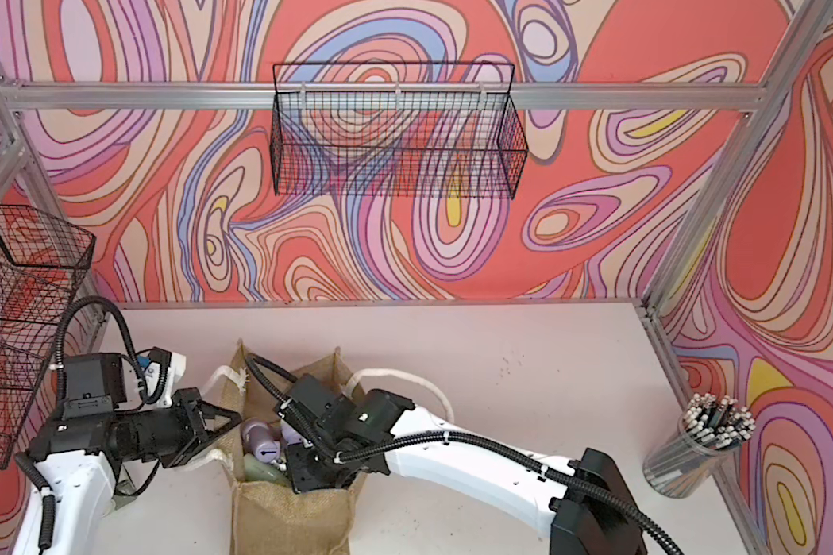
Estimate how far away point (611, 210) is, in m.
1.101
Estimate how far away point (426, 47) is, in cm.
88.6
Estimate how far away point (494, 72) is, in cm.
91.0
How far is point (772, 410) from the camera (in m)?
0.921
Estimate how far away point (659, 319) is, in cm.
126.4
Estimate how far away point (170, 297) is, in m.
1.252
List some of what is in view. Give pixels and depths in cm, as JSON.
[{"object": "cup of pens", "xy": [710, 430], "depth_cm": 82.3}, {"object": "small green white device", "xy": [116, 501], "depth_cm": 92.2}]
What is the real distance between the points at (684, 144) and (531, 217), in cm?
27.1
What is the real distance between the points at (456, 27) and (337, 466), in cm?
67.5
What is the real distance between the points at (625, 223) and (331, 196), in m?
0.565
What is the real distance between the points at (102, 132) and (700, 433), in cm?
104.0
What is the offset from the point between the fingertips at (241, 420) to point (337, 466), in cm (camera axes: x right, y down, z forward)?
13.2, 3.3, -16.1
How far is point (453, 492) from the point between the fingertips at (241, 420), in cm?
32.5
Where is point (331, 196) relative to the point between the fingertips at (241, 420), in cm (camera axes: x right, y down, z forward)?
11.1, -38.3, 28.8
